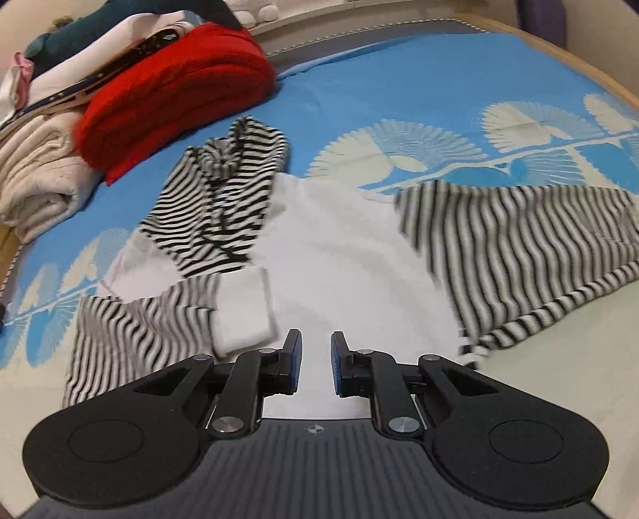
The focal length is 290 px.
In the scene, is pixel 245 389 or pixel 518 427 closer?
pixel 518 427

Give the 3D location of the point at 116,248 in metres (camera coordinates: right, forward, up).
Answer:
(-0.394, 0.504, 0.037)

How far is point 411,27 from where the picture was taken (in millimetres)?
811

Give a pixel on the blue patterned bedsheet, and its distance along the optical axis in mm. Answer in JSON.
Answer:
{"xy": [399, 80], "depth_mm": 556}

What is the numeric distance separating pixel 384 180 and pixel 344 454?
0.377m

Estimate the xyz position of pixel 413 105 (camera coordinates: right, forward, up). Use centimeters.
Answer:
(18.2, 47.7, 29.8)

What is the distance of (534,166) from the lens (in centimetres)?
31.9

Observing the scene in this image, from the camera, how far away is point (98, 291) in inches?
16.57

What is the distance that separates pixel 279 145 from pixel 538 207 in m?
0.407

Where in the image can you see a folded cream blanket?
[36, 179]

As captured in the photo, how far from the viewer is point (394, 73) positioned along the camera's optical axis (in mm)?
587

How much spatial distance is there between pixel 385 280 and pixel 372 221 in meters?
0.075

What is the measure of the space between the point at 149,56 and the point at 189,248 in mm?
617

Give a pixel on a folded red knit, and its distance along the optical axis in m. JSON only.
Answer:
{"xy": [172, 88], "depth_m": 0.570}

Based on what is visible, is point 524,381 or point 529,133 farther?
point 529,133

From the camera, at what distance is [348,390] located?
0.091 m

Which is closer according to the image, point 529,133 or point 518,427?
point 518,427

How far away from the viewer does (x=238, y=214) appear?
41.0 centimetres

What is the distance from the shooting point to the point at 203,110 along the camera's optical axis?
662 millimetres

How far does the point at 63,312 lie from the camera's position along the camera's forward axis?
45.5 centimetres
